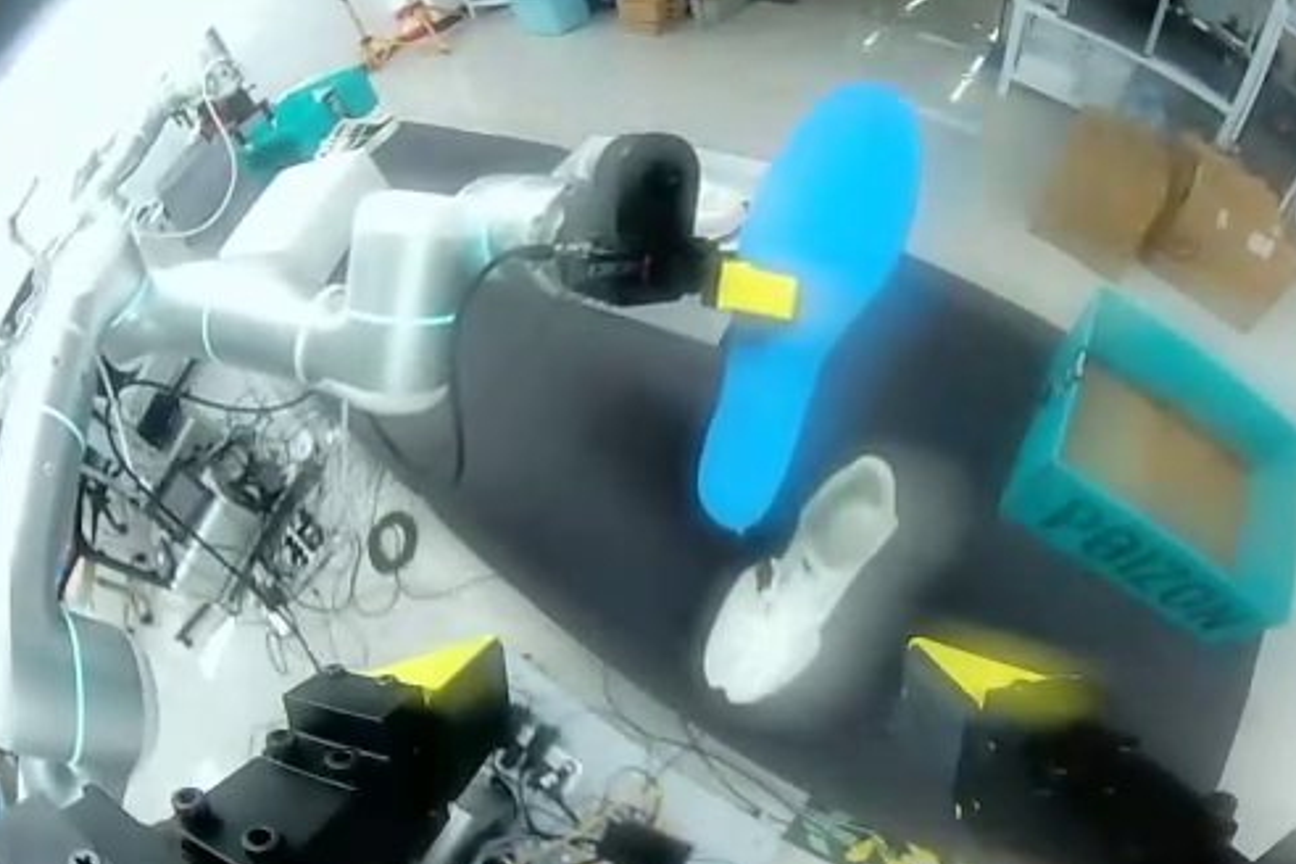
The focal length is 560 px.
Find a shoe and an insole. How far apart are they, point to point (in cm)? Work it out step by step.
Shoe: at (812, 562), depth ≈ 46.5 cm
Insole: at (841, 204), depth ≈ 24.2 cm
Gap across the image ≈ 21.6 cm
Depth gap = 46.5 - 24.2 = 22.3 cm
Distance = √(gap across the image² + depth gap²) = √(21.6² + 22.3²) = 31.0 cm
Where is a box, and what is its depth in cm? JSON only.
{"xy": [1044, 507], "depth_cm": 53.8}
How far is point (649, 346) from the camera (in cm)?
76.4
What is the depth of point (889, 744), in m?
0.522
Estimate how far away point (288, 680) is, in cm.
136.1
